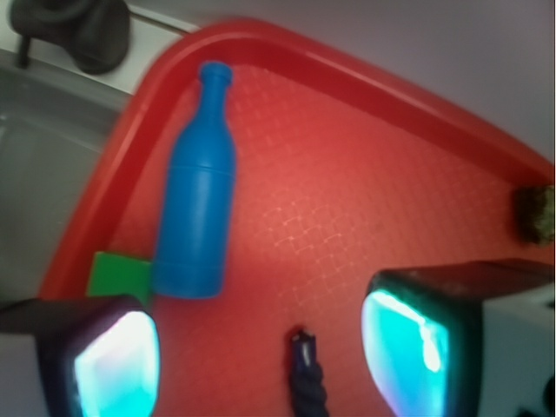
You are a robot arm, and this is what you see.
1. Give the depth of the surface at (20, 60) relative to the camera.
I'd say 14.6 cm.
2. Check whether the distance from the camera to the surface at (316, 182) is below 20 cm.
yes
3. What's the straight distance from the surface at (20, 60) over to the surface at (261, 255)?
I'd say 17.5 cm.
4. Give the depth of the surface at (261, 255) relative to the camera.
Close to 14.1 cm.
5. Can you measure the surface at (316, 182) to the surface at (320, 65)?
Just about 6.0 cm.
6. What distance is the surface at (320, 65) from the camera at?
That's 14.4 cm.
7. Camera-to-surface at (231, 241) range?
Roughly 14.0 cm.
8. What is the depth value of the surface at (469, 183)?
I'd say 15.4 cm.
